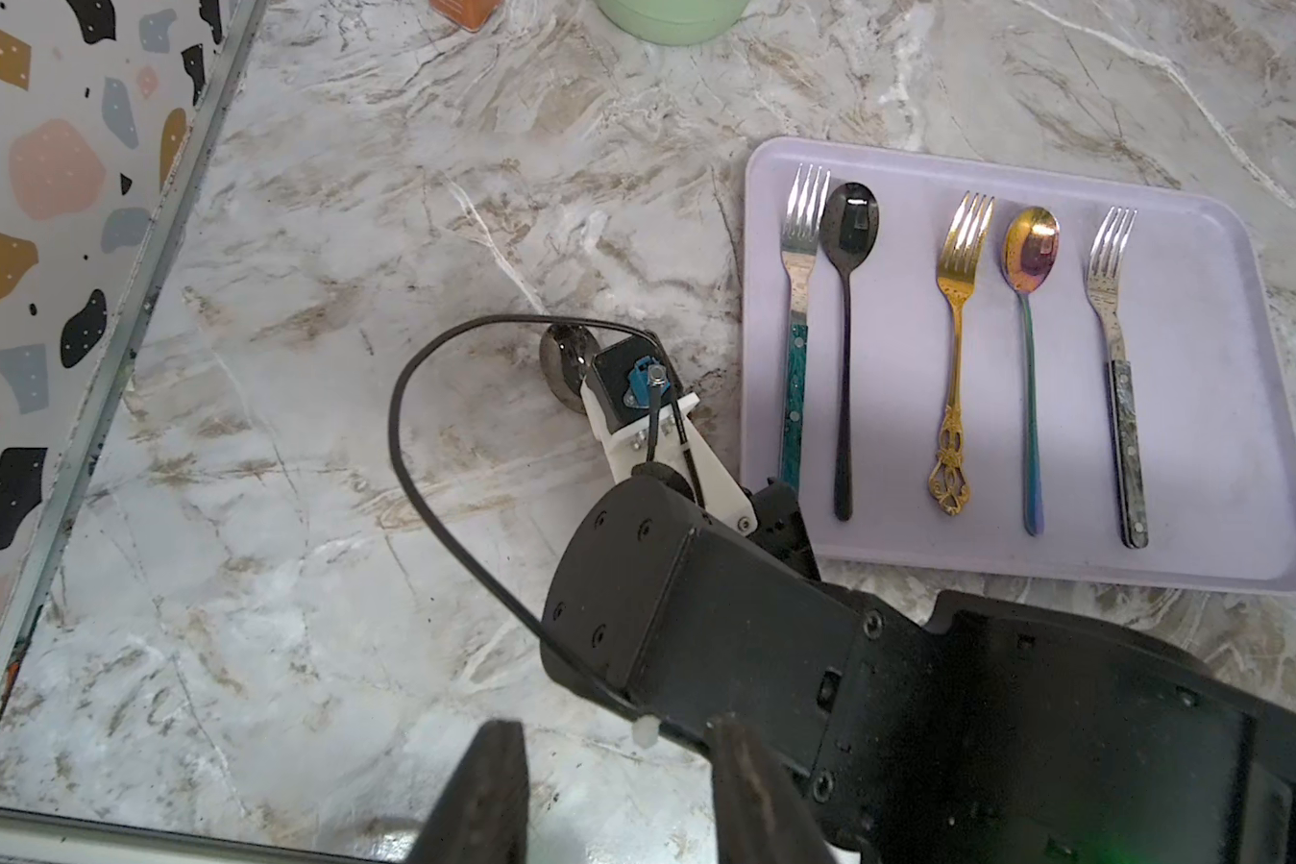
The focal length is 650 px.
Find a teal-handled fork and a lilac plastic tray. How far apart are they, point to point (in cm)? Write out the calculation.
Teal-handled fork: at (808, 181), depth ≈ 44.4 cm
Lilac plastic tray: at (1225, 469), depth ≈ 42.3 cm
Offset in the image plane ≈ 32.5 cm
Depth offset = 44.4 - 42.3 = 2.1 cm
Total distance = √(offset in the image plane² + depth offset²) = √(32.5² + 2.1²) = 32.6 cm
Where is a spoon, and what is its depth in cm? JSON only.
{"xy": [846, 229], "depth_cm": 41.8}
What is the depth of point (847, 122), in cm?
46.7
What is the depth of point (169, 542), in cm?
34.8
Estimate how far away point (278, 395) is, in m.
0.374
